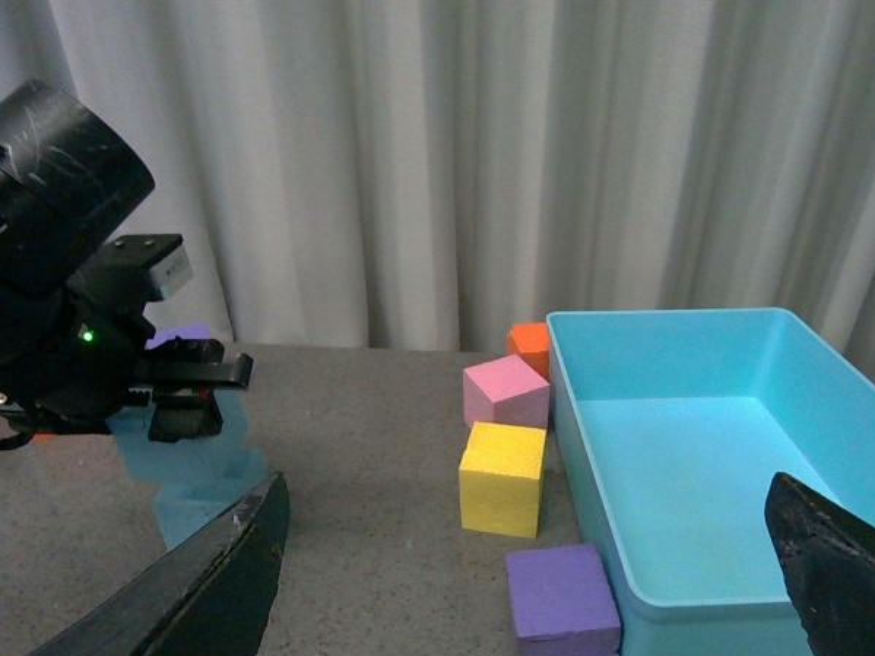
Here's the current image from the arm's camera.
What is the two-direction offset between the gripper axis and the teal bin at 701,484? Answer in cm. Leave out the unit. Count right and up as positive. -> (18.9, -26.9)
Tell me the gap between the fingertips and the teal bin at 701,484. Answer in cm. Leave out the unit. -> 44.3
